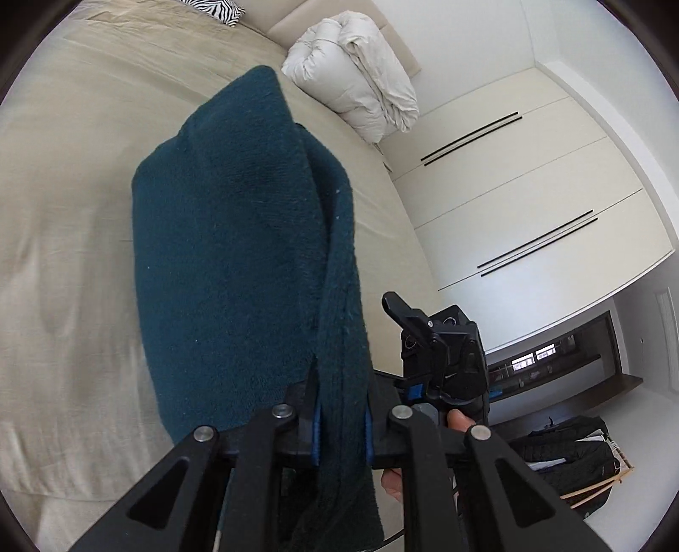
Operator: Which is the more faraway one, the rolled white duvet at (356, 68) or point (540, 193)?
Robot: The farther one is point (540, 193).
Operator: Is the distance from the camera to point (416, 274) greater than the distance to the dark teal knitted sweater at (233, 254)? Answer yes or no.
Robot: yes
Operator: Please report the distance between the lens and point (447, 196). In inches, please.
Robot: 56.6 inches or so.
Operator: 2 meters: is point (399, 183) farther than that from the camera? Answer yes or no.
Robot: no
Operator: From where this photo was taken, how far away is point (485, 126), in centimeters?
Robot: It's 127.5 centimeters away.
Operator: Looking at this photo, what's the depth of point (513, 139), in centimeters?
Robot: 116.3 centimeters.
